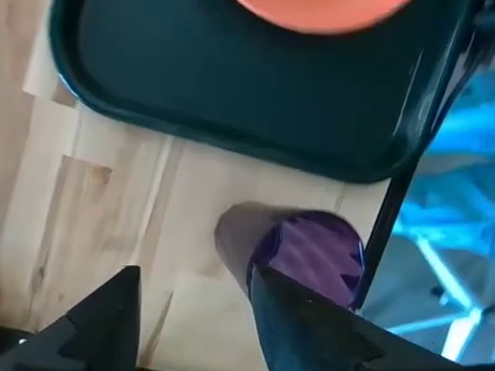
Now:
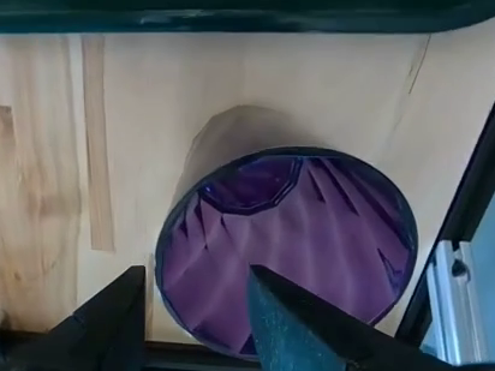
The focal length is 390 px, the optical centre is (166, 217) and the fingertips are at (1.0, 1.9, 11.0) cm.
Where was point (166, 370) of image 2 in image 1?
out of view
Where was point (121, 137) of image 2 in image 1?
[177, 205]
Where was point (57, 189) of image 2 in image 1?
[122, 231]
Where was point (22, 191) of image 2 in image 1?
[95, 228]
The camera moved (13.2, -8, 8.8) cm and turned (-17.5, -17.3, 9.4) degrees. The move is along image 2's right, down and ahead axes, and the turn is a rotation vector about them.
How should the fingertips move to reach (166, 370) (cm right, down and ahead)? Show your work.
In image 1: out of view, so can't triangulate
Estimated depth ≈ 31.7 cm
Right of the camera = (x - centre x) × depth / focal length = (166 - 166) × 31.7 / 390 = 0.0 cm
Down from the camera = (y - centre y) × depth / focal length = (370 - 217) × 31.7 / 390 = 12.4 cm
Offset = (right, down, depth) - fingertips = (0.0, 12.4, 31.7) - (1.0, 1.9, 11.0) = (-1.0, 10.5, 20.7) cm
Between the fingers? no
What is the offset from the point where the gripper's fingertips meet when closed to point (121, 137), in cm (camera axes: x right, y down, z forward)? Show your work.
In image 1: (177, 205)
Lens distortion: small
With the camera's turn undone = (177, 205) rotated by (17.5, 17.3, -9.4) degrees = (292, 63)
Shift in x = 292 - 121 = 171 px
Pixels from centre = 292 - 166 = 126 px
Depth = (focal length × move right - pixels from centre × move ahead) / shift = (390 × 13.2 - 126 × 8.8) / 171 = (5148 - 1108.8) / 171 = 4039.2 / 171 = 23.6 cm
Right of the camera = (x - centre x) × depth / focal length = (121 - 166) × 23.6 / 390 = -2.7 cm
Down from the camera = (y - centre y) × depth / focal length = (137 - 217) × 23.6 / 390 = -4.8 cm
Offset = (right, down, depth) - fingertips = (-2.7, -4.8, 23.6) - (1.0, 1.9, 11.0) = (-3.7, -6.7, 12.6) cm
Between the fingers? no
